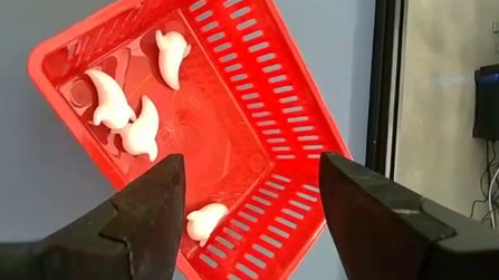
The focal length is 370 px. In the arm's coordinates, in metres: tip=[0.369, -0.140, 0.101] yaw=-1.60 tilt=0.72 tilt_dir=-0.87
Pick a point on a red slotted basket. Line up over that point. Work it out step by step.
Red slotted basket: pixel (278, 104)
Spot straight below the gripper: (131, 166)
Error right in the image ≈ 0.079 m
Error up in the image ≈ 0.035 m
Image right, in the arm's axes = (cos(yaw), sin(yaw)) = (cos(-1.60), sin(-1.60)) = (-0.029, -1.000)
Image up, in the arm's axes = (-sin(yaw), cos(yaw)) = (1.000, -0.029)
Move = error right × image right + error up × image up = 0.079 × (-0.029, -1.000) + 0.035 × (1.000, -0.029) = (0.033, -0.080) m
Goal = tip + move = (0.369, -0.140) + (0.033, -0.080) = (0.402, -0.220) m
Distance to move = √(0.033² + (-0.080)²) = 0.087 m
Lined up already (within 0.02 m)? 0.087 ≥ 0.02, so no
